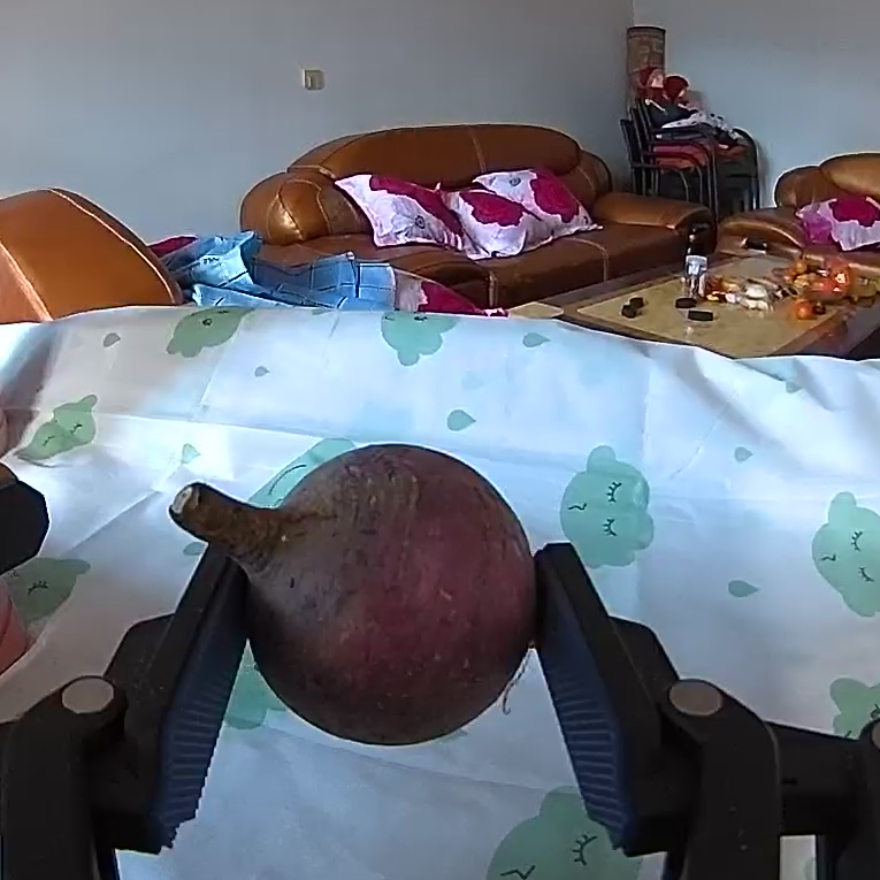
Measured across, the dark purple fruit comes to 45 mm.
The depth of the desk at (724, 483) is 300 mm.
From where the picture was taken, the dark purple fruit is about 93 mm away.
